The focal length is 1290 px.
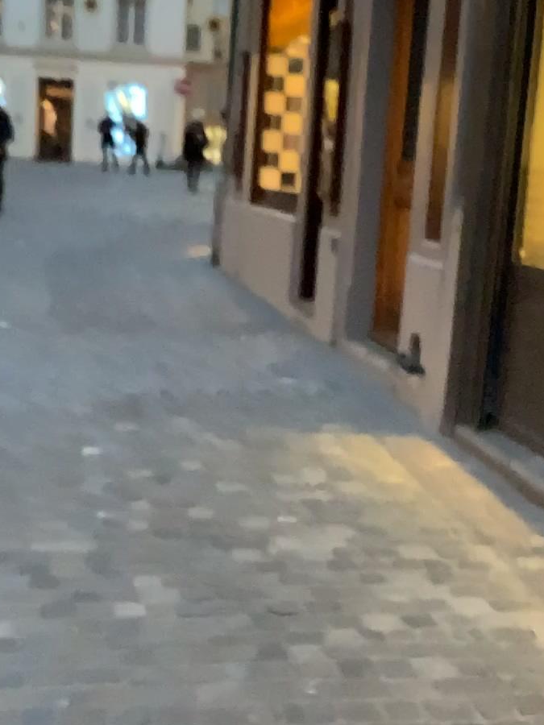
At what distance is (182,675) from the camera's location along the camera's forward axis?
9.62 ft

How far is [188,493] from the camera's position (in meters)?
4.31

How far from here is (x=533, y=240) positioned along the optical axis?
16.0 ft

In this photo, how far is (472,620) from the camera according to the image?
3.34 metres

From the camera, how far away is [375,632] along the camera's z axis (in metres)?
3.22
